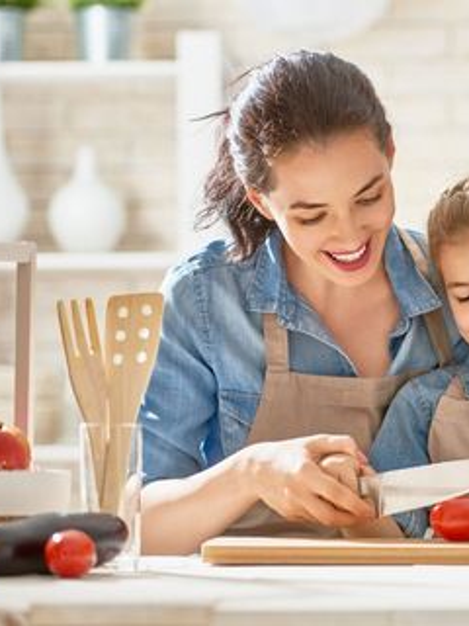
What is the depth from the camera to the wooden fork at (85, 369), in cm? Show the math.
Edges: (72, 298), (98, 424)
Actual span across the view ≈ 15.5 cm
Span in pixels = √((98 - 72)² + (424 - 298)²) = 129 px
Focal length ≈ 1960 px
Distance from the camera = focal length · actual span / span in pixels = 1960 · 15.5 / 129 = 235.5 cm
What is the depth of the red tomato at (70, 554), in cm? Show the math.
Edges: (44, 554), (96, 554)
Actual span across the view ≈ 5.7 cm
Span in pixels = 96 - 44 = 52 px
Distance from the camera = focal length · actual span / span in pixels = 1960 · 5.7 / 52 = 214.8 cm
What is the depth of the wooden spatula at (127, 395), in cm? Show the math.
Edges: (120, 294), (119, 503)
Actual span across the view ≈ 25.1 cm
Span in pixels = √((120 - 119)² + (503 - 294)²) = 209 px
Distance from the camera = focal length · actual span / span in pixels = 1960 · 25.1 / 209 = 235.4 cm
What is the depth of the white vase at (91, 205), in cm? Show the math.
Edges: (85, 144), (85, 252)
Actual span across the view ≈ 30.0 cm
Span in pixels = 252 - 144 = 108 px
Distance from the camera = focal length · actual span / span in pixels = 1960 · 30.0 / 108 = 544.4 cm
